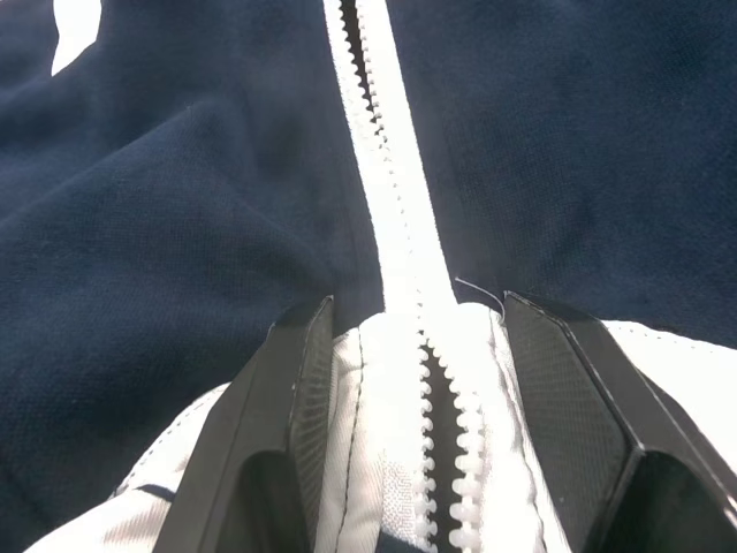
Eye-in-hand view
1. In three-dimensional space, how far apart are the zipper at (386,173) and pixel (431,234)? Tell me briefly.
Close to 2.0cm.
2. Distance between pixel (532,480) and pixel (212,292) please
Tell me briefly.
I'd say 7.4cm.
3. Which one is closer to the lens, pixel (157,490) or pixel (483,129), in this image? Tell me briefly.
Pixel (157,490), I think.
4. Measure the straight-line distance from pixel (483,129) to pixel (75,131). Tell me briefly.
Somewhere around 12.1cm.
5. Quick one: depth of pixel (532,480)? Tell me briefly.
7.9cm, roughly.
6. Does the camera see pixel (75,131) at a greater distance than pixel (431,234)? Yes or no?
Yes
7. Tell me the distance from the viewpoint to the zipper at (386,173). Tell me briefly.
That's 11.4cm.
